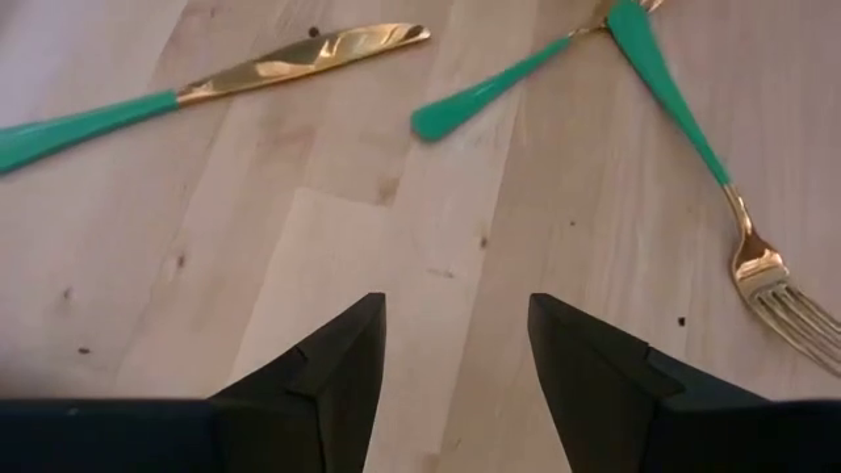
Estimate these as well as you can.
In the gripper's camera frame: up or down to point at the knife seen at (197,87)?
Up
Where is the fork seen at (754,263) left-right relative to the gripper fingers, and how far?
14.4 cm to the right
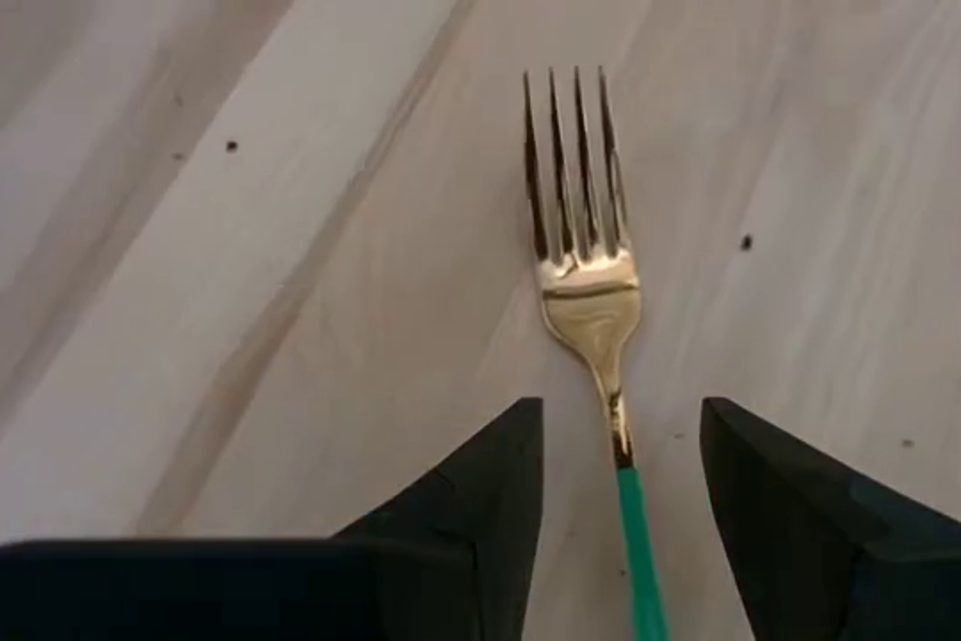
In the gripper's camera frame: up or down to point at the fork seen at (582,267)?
Up
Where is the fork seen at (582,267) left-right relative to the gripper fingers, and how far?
0.6 cm to the left
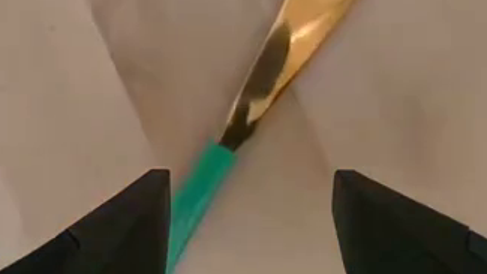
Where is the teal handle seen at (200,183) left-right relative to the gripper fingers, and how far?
1.5 cm to the left
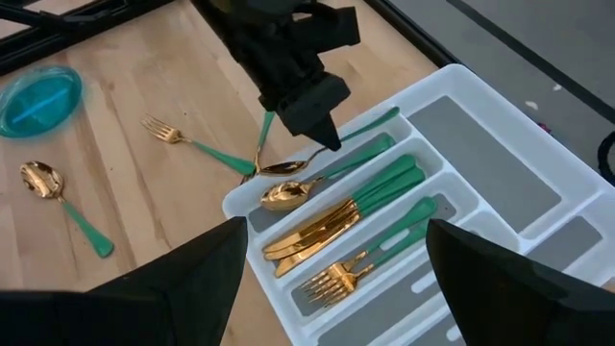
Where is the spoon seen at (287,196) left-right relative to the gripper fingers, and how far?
3.7 cm to the left
